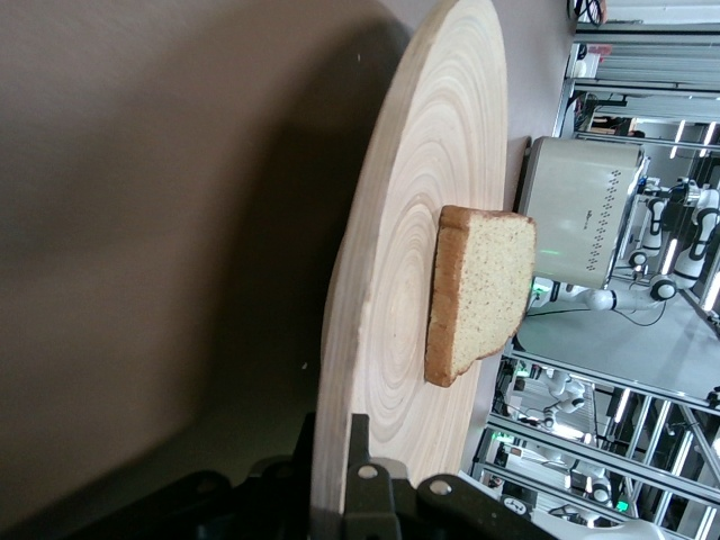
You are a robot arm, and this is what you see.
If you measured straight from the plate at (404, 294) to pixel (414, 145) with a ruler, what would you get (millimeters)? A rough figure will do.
69 millimeters
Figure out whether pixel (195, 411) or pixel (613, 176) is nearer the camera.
pixel (195, 411)
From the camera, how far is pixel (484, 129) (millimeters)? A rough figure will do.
256 millimeters
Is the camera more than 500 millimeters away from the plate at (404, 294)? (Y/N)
N
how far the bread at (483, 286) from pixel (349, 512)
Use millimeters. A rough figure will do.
187 millimeters
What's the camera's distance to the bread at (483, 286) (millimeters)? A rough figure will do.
260 millimeters
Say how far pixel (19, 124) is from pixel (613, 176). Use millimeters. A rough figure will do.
772 millimeters
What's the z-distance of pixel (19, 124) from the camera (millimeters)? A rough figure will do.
75 millimeters
